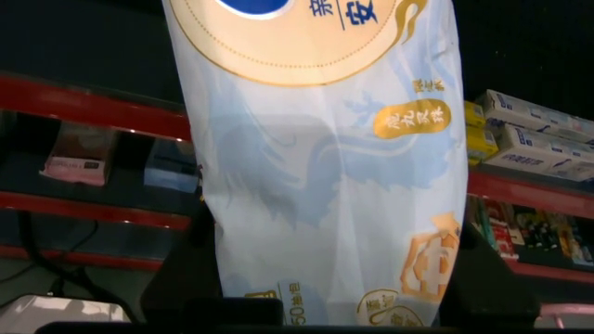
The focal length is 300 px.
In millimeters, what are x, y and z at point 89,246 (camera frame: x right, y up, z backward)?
(-651, -256, -983)

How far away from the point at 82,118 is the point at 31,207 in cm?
47.0

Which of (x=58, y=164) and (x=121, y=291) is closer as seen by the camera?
(x=58, y=164)

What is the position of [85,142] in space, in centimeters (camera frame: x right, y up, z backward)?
(-46.0, 5.4, -68.2)

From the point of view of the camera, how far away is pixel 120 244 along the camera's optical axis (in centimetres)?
100.4

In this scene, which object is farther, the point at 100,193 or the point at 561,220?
the point at 561,220

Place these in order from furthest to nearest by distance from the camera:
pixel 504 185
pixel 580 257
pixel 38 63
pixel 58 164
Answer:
pixel 580 257, pixel 58 164, pixel 504 185, pixel 38 63

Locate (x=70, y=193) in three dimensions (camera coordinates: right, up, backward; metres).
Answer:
(-0.487, -0.059, -0.671)

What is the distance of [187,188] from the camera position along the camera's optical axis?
72.5cm

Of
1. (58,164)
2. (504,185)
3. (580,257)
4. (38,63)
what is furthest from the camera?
(580,257)

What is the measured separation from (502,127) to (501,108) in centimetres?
3.6

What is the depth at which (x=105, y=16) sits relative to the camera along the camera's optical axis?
0.392 m

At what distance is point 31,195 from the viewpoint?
2.141ft

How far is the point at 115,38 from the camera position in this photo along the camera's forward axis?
38.3 cm

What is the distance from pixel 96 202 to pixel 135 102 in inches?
17.24

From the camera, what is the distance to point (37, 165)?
26.57 inches

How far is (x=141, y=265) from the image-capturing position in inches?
40.59

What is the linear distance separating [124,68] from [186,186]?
39.2 cm

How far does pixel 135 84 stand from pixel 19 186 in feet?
1.670

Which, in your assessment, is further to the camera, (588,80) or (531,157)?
(588,80)

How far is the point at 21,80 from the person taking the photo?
1.101 ft

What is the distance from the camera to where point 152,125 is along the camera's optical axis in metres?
0.365

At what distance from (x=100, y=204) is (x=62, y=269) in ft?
1.681
